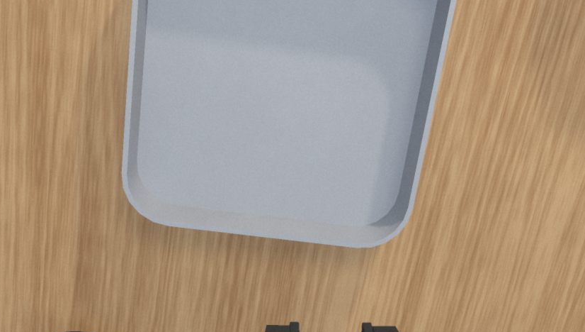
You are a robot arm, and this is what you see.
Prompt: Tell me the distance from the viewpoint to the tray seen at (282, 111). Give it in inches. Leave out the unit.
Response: 15.2

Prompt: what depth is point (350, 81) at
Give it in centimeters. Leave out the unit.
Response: 38.1

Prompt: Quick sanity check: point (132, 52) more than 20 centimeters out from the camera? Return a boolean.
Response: true

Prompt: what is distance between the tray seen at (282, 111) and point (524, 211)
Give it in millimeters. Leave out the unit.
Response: 182

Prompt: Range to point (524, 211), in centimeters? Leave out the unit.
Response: 41.4

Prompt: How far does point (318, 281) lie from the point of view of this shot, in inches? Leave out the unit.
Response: 16.7

